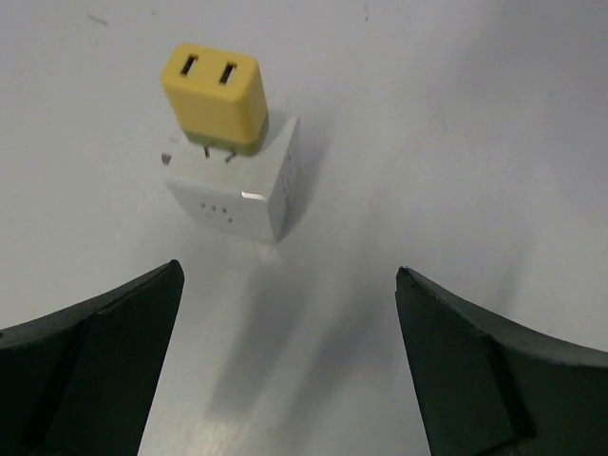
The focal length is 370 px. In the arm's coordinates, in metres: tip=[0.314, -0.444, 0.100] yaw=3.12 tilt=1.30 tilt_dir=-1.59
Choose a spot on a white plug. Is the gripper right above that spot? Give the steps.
White plug: at (235, 194)
Where the gripper would land: (293, 314)
Offset right in the picture ≈ -0.030 m
Offset up in the picture ≈ 0.048 m
Picture right, in the arm's axes = (cos(yaw), sin(yaw)) = (cos(3.12), sin(3.12)) = (-1.000, 0.022)
Picture up, in the arm's axes = (-sin(yaw), cos(yaw)) = (-0.022, -1.000)
Move = offset right × picture right + offset up × picture up = -0.030 × (-1.000, 0.022) + 0.048 × (-0.022, -1.000) = (0.029, -0.049) m
Goal = tip + move = (0.314, -0.444) + (0.029, -0.049) = (0.343, -0.493) m
Length of the move = √(0.029² + (-0.049)²) = 0.057 m
Lined up (within 0.02 m)? 0.057 ≥ 0.02, so no
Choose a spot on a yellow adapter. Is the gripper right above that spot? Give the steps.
Yellow adapter: at (214, 89)
Where the gripper would land: (293, 314)
Offset right in the picture ≈ -0.033 m
Offset up in the picture ≈ 0.072 m
Picture right, in the arm's axes = (cos(yaw), sin(yaw)) = (cos(3.12), sin(3.12)) = (-1.000, 0.022)
Picture up, in the arm's axes = (-sin(yaw), cos(yaw)) = (-0.022, -1.000)
Move = offset right × picture right + offset up × picture up = -0.033 × (-1.000, 0.022) + 0.072 × (-0.022, -1.000) = (0.031, -0.073) m
Goal = tip + move = (0.314, -0.444) + (0.031, -0.073) = (0.345, -0.517) m
Length of the move = √(0.031² + (-0.073)²) = 0.079 m
Lined up (within 0.02 m)? 0.079 ≥ 0.02, so no
